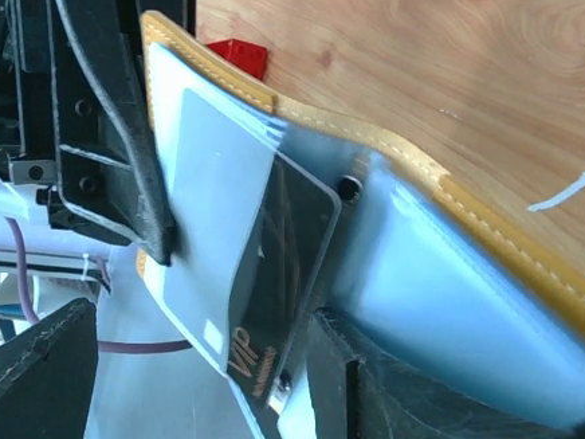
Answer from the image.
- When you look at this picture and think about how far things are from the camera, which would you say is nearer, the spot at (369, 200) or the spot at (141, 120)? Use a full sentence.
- In this photo, of the spot at (369, 200) and the spot at (141, 120), the one closer to the camera is the spot at (369, 200).
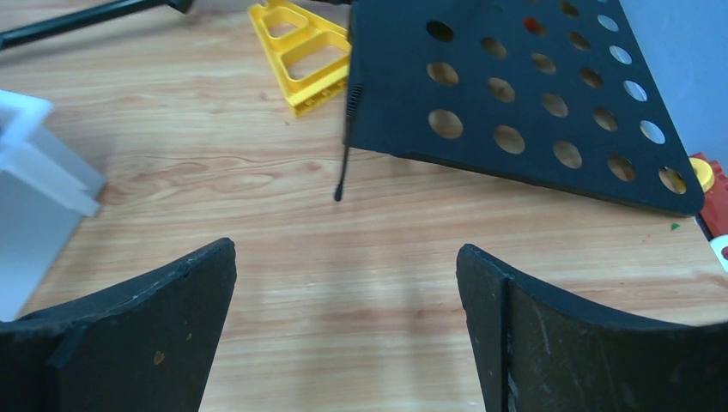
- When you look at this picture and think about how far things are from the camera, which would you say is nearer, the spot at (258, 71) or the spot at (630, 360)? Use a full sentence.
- In this photo, of the spot at (258, 71) and the spot at (630, 360), the one closer to the camera is the spot at (630, 360).
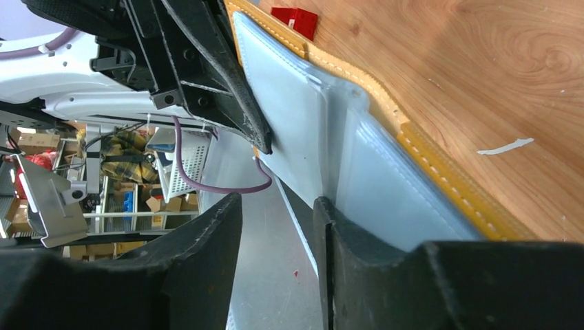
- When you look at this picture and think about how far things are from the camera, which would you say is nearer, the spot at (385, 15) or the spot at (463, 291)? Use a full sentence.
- In this photo, of the spot at (385, 15) and the spot at (463, 291), the one closer to the camera is the spot at (463, 291).
